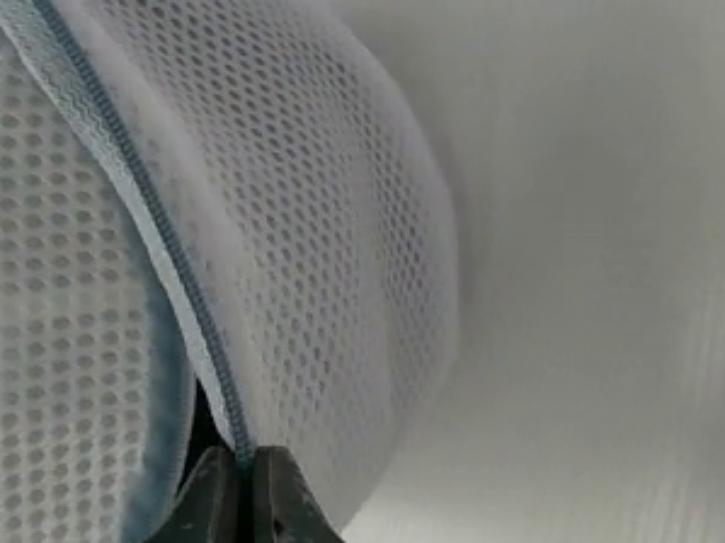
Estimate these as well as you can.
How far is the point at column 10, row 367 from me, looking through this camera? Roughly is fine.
6 inches
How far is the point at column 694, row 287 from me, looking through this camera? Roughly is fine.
10 inches
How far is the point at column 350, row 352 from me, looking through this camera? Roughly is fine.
7 inches
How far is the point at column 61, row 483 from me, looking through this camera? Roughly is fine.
6 inches
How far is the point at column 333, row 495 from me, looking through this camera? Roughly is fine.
7 inches
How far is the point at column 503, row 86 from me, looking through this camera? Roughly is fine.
11 inches
